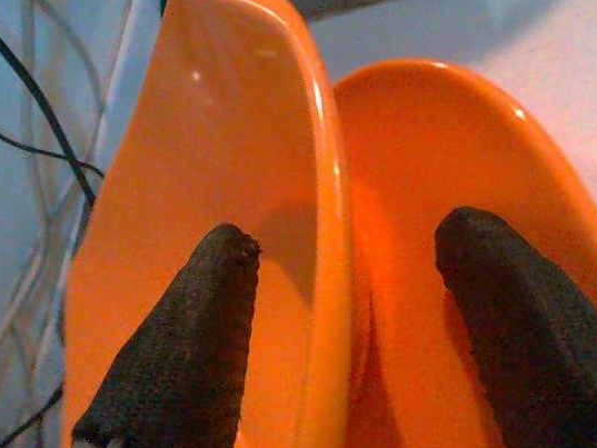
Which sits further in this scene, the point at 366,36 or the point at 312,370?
the point at 366,36

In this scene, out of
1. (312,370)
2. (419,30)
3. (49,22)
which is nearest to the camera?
(312,370)

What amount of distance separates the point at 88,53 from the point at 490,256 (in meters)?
0.41

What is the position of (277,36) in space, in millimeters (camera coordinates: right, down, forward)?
(-4, -37, 89)

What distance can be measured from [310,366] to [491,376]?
4.0 centimetres

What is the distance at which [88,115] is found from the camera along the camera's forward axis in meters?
0.41

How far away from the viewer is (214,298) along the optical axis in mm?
76

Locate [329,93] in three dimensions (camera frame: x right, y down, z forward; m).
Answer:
(0.005, -0.021, 0.074)

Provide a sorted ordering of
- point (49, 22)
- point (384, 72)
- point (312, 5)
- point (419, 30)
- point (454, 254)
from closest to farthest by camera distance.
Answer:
point (454, 254), point (384, 72), point (419, 30), point (312, 5), point (49, 22)

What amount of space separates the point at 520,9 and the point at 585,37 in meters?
0.02

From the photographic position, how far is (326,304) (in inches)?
2.36

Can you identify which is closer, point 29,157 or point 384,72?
point 384,72

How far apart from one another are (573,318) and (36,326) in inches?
18.17

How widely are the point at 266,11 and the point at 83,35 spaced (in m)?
0.36

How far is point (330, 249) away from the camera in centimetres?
6.2

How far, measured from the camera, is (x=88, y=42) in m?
0.39

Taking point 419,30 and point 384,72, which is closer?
point 384,72

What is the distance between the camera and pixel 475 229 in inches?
3.49

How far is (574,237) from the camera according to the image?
0.09 metres

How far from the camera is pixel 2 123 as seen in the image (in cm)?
36.4

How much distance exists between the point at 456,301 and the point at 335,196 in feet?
0.18

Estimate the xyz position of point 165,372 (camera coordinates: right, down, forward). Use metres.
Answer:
(-0.019, 0.021, 0.064)

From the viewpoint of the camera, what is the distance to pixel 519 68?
0.13 metres
